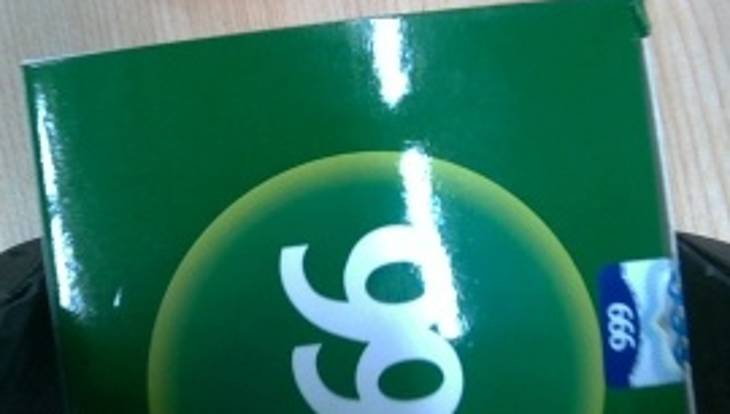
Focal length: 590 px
What is the direct line distance between the spot at x=547, y=288 and the spot at x=442, y=201?
A: 1.8 cm
B: 3.8 cm
=> A
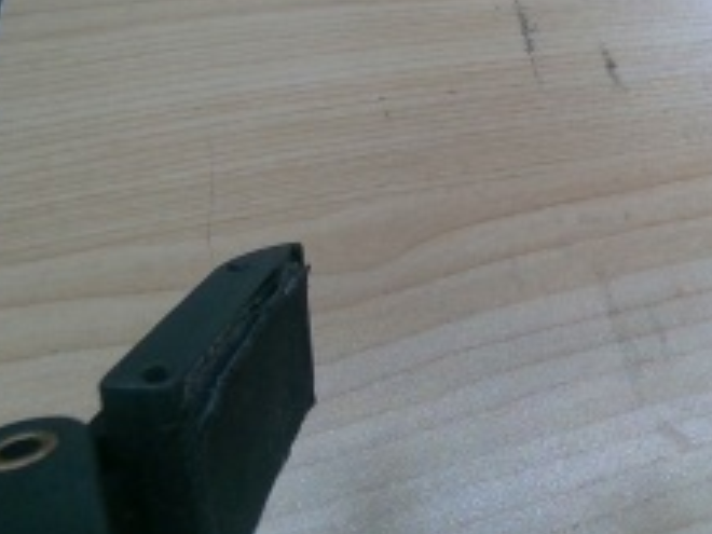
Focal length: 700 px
What is the direct line distance between the spot at x=305, y=53 and the spot at x=72, y=160?
A: 11.0 cm
B: 6.5 cm
=> B
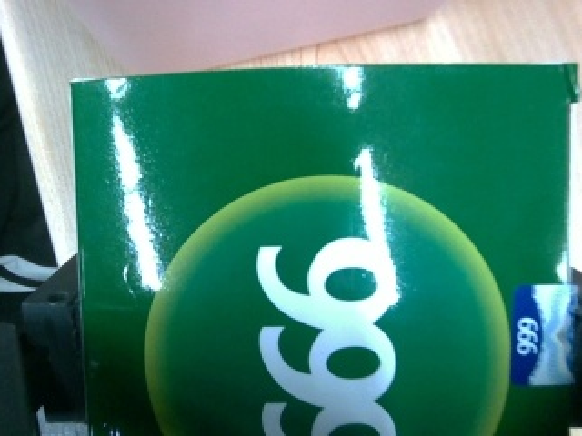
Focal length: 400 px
What is the direct line distance between the spot at x=66, y=115 and the spot at x=139, y=271?
A: 8.1 cm
B: 5.1 cm
C: 12.8 cm
D: 3.2 cm
=> C
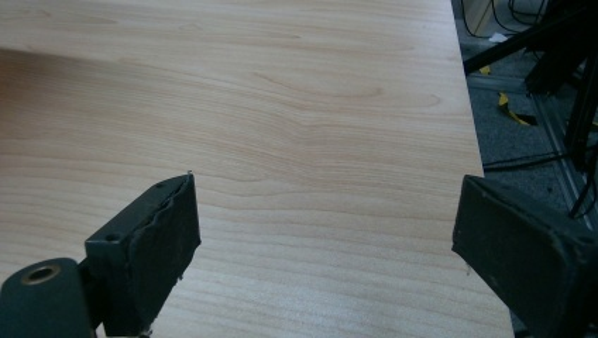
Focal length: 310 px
What is the direct line distance between the spot at x=184, y=155 and the spot at x=377, y=309?
A: 24.7 cm
B: 14.0 cm
=> B
